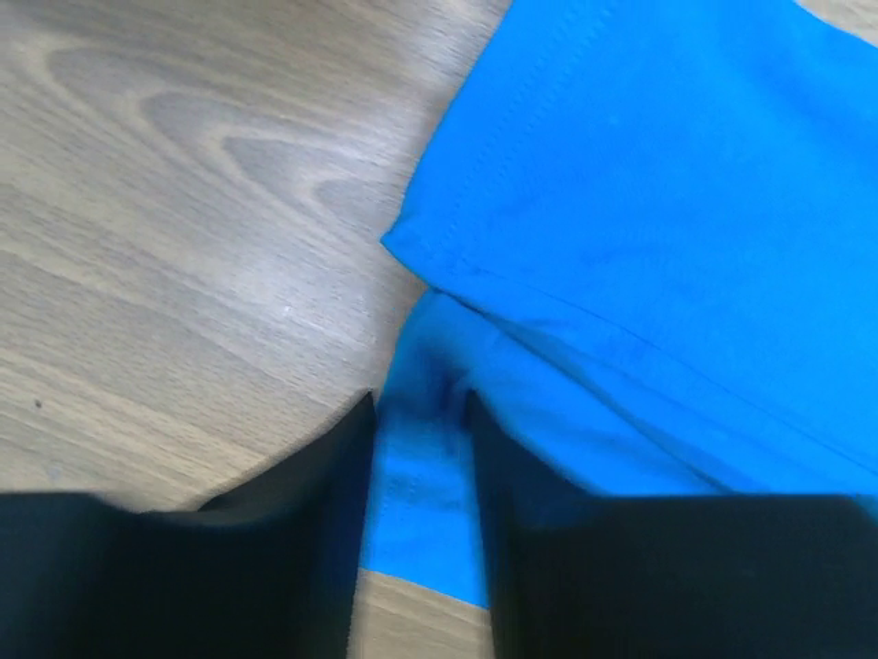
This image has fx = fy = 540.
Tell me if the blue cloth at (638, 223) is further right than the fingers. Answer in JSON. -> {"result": true}
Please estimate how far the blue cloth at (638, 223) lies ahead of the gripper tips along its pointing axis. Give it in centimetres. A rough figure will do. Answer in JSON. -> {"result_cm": 3}
